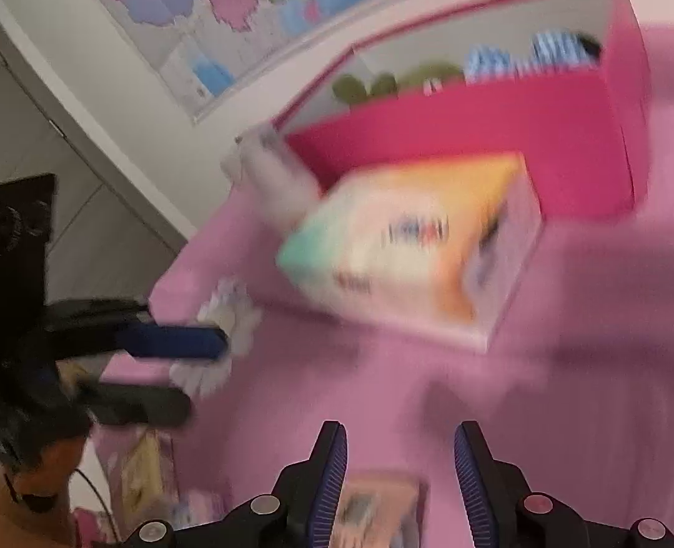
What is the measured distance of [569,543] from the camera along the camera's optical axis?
49mm

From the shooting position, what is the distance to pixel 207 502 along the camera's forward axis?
18.4 cm

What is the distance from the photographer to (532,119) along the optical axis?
0.149 m

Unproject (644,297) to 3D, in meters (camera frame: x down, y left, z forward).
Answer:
(0.005, -0.132, 0.129)

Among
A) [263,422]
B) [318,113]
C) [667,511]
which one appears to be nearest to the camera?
[667,511]

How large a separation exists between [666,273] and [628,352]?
0.154 ft

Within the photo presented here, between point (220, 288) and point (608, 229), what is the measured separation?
339 mm

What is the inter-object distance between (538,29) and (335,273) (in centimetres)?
26.2

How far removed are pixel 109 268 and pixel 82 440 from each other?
1.439 m

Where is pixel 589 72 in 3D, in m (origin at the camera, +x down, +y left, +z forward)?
(-0.084, -0.091, 0.111)

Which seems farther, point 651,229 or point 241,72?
point 241,72

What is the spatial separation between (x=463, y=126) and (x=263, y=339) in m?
0.202

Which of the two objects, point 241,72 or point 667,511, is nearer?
point 667,511

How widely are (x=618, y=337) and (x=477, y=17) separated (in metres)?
0.287

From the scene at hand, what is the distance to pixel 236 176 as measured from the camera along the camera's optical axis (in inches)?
9.69

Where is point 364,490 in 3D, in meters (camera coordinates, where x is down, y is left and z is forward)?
(0.089, -0.009, 0.141)

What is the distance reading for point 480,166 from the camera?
0.582ft

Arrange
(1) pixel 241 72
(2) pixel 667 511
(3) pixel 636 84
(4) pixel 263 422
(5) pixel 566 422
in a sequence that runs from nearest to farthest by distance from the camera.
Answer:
1. (2) pixel 667 511
2. (5) pixel 566 422
3. (3) pixel 636 84
4. (4) pixel 263 422
5. (1) pixel 241 72

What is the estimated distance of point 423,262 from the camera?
15.0 cm

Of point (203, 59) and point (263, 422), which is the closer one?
point (263, 422)

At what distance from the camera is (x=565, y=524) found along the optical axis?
0.054 metres

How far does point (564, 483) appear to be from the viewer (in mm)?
105

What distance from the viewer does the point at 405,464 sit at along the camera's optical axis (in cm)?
15.1
